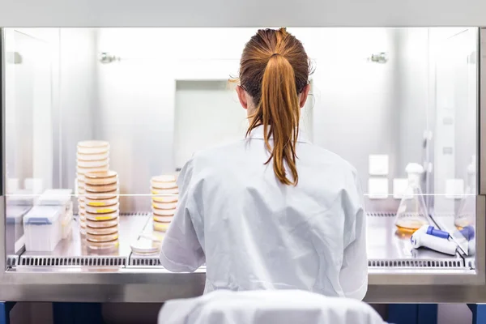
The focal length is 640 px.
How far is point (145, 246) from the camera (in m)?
1.827
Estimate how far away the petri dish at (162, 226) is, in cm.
200.8
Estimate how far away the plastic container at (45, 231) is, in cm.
183.9
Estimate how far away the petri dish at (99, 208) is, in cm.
190.2
